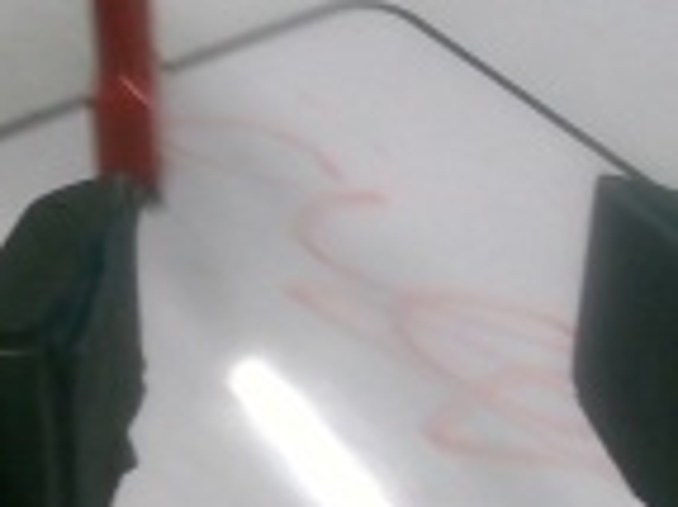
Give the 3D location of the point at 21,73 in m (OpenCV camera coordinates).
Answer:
(-0.089, -0.051, 0.283)

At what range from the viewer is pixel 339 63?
0.295 metres

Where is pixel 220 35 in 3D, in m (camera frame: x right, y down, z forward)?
(-0.036, -0.065, 0.304)

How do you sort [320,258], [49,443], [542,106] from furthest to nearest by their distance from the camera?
1. [542,106]
2. [320,258]
3. [49,443]

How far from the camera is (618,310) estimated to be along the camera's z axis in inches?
3.88

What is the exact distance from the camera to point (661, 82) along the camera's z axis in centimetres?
30.9

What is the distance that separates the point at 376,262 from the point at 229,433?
5.8 centimetres

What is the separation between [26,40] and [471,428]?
6.85 inches

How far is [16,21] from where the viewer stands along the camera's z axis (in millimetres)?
300

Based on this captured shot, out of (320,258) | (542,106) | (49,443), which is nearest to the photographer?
(49,443)

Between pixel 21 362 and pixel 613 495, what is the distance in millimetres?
158

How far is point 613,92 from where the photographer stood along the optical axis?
0.997ft

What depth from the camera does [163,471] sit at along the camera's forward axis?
19.7cm

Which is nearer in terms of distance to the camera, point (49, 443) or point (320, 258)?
point (49, 443)

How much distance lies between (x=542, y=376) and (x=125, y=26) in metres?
0.115

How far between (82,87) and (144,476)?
0.128 m

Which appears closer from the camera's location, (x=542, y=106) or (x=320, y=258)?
(x=320, y=258)

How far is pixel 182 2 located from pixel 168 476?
0.561 feet

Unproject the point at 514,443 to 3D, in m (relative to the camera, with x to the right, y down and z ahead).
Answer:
(0.035, 0.038, 0.210)

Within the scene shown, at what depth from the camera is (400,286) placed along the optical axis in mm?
236

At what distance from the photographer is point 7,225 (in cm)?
23.7

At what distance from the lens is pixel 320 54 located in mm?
298
